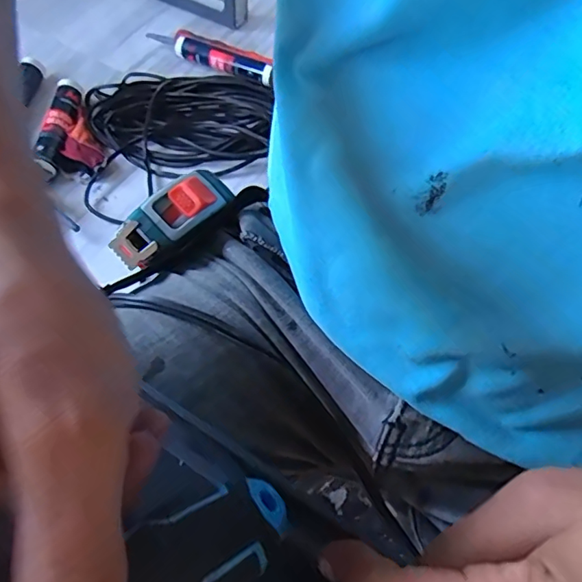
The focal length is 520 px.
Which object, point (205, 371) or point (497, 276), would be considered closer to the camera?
point (497, 276)

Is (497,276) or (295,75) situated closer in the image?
(497,276)

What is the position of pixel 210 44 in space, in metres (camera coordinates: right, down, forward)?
(-0.154, -0.470, 0.954)

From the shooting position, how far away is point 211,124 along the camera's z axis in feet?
2.96

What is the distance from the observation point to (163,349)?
277mm

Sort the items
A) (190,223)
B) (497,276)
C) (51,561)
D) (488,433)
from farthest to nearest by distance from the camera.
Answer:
(190,223), (488,433), (497,276), (51,561)

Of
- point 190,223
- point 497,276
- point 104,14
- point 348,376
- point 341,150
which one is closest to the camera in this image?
point 497,276

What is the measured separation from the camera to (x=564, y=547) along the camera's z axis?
135 millimetres

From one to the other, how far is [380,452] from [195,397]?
0.340ft

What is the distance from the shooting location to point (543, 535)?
0.476 ft

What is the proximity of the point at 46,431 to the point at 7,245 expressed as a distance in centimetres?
5.0

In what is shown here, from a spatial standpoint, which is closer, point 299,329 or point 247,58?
point 299,329

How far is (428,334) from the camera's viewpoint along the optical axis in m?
0.24

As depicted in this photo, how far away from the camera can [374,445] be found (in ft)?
0.94

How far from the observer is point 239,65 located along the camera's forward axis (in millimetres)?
945

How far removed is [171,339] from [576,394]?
200 millimetres

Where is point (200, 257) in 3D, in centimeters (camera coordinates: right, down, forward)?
(-5.9, -2.2, 33.8)

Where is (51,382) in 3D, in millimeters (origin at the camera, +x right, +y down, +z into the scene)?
(-52, 20, 113)

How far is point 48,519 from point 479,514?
0.12 m

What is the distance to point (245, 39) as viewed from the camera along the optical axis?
3.454ft

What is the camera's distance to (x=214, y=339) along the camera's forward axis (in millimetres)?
291

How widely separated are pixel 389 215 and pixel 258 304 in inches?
4.56

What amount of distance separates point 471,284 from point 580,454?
108mm
